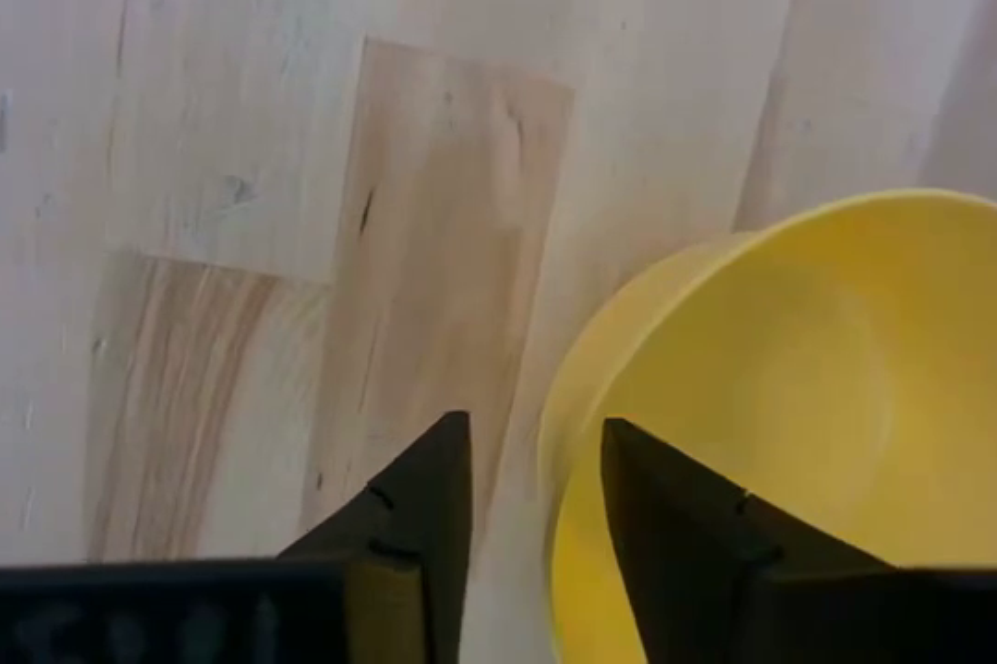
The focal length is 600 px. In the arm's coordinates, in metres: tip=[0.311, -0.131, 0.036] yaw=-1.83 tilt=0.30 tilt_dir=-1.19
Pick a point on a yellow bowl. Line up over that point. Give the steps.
Yellow bowl: pixel (837, 349)
Where the gripper would land: (504, 400)
Gap right in the picture ≈ 0.077 m
Gap up in the picture ≈ 0.010 m
Picture right, in the arm's axes = (cos(yaw), sin(yaw)) = (cos(-1.83), sin(-1.83)) = (-0.256, -0.967)
Picture up, in the arm's axes = (-sin(yaw), cos(yaw)) = (0.967, -0.256)
Move = gap right × picture right + gap up × picture up = 0.077 × (-0.256, -0.967) + 0.010 × (0.967, -0.256) = (-0.010, -0.077) m
New position = tip + move = (0.311, -0.131) + (-0.010, -0.077) = (0.301, -0.208) m
Length of the move = √((-0.010)² + (-0.077)²) = 0.078 m
Lined up already (within 0.02 m)? 0.078 ≥ 0.02, so no
